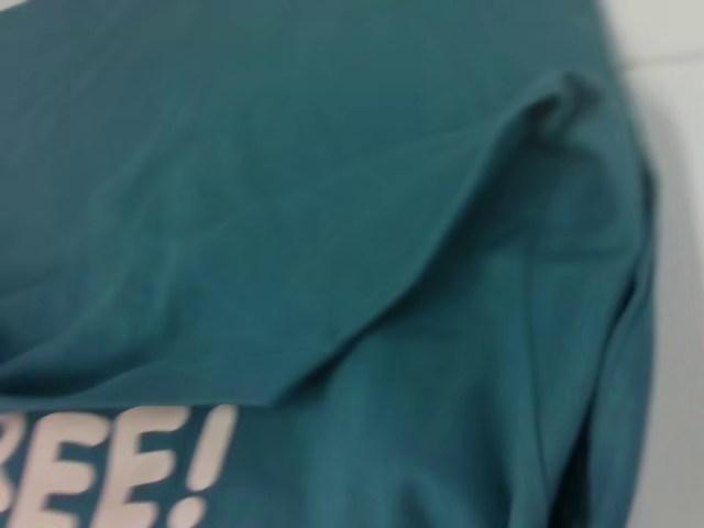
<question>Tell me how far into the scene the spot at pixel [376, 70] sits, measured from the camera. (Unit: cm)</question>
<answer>34.8 cm</answer>
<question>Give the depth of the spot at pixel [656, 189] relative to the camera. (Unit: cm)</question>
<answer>26.2 cm</answer>
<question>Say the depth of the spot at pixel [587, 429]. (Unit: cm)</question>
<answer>22.6 cm</answer>
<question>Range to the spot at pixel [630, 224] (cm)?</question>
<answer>25.4 cm</answer>
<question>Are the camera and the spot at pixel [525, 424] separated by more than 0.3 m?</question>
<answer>no</answer>
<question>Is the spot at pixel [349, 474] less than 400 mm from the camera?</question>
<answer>yes</answer>
